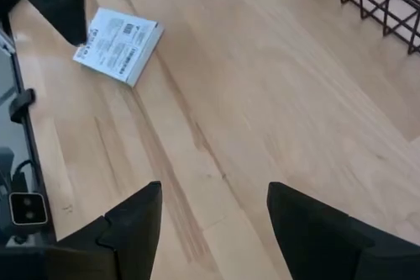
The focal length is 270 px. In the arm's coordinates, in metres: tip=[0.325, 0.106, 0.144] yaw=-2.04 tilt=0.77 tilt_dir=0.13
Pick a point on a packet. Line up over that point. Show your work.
Packet: pixel (118, 44)
Spot straight below the gripper: (282, 206)
Offset right in the image ~ -0.187 m
Offset up in the image ~ 0.209 m
Image right, in the arm's axes = (cos(yaw), sin(yaw)) = (cos(-2.04), sin(-2.04)) = (-0.452, -0.892)
Image up, in the arm's axes = (-sin(yaw), cos(yaw)) = (0.892, -0.452)
Move = offset right * image right + offset up * image up = -0.187 * (-0.452, -0.892) + 0.209 * (0.892, -0.452) = (0.271, 0.072) m
New position = tip + move = (0.325, 0.106) + (0.271, 0.072) = (0.596, 0.178) m
Distance to move = sqrt(0.271**2 + 0.072**2) = 0.280 m
Lined up before moving (within 0.02 m)? 0.280 >= 0.02, so no
